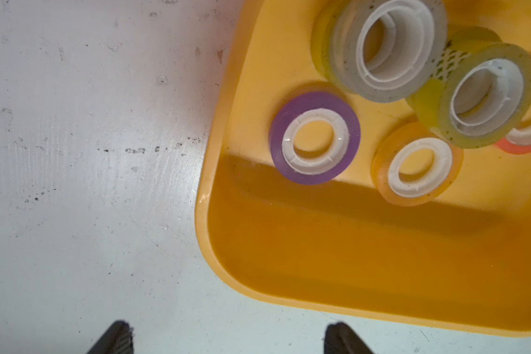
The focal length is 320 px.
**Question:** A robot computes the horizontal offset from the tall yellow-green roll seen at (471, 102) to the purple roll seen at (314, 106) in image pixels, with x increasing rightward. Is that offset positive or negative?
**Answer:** negative

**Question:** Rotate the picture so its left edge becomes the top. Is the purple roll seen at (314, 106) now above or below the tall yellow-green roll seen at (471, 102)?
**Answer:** above

